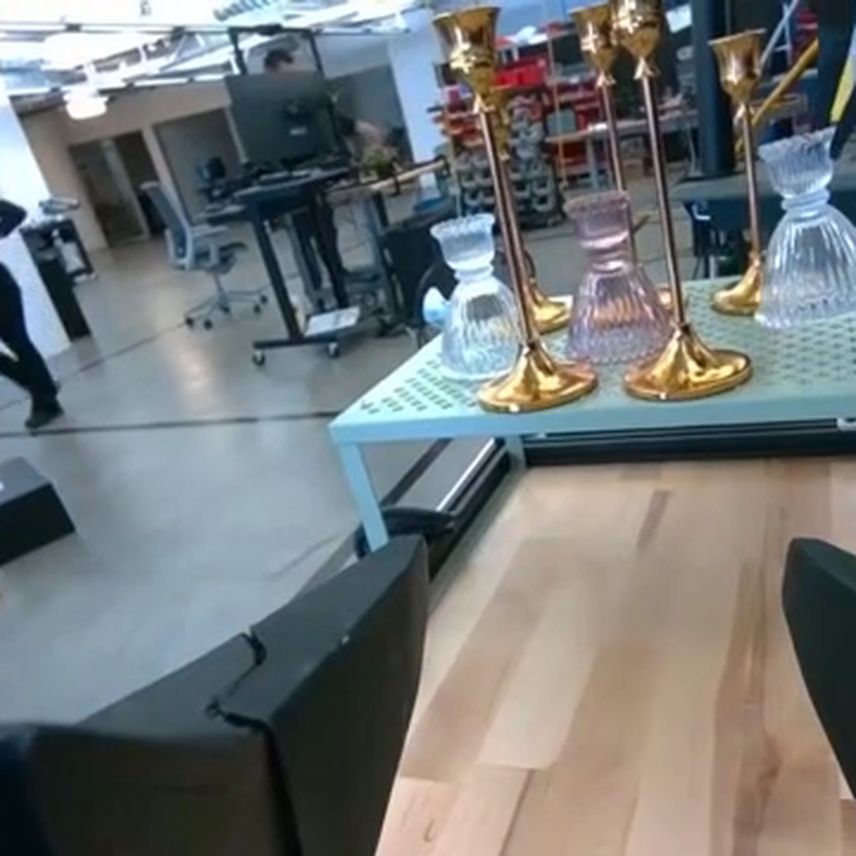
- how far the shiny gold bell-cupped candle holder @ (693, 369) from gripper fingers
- Around 28.8 centimeters, I'd say.
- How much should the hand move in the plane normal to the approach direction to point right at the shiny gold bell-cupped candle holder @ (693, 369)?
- Move 6.6 centimeters right and 4.6 centimeters down.
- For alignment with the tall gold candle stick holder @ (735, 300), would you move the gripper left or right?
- Going by the photo, right.
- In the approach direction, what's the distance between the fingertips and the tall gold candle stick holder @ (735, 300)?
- 39.4 centimeters from the fingertips.
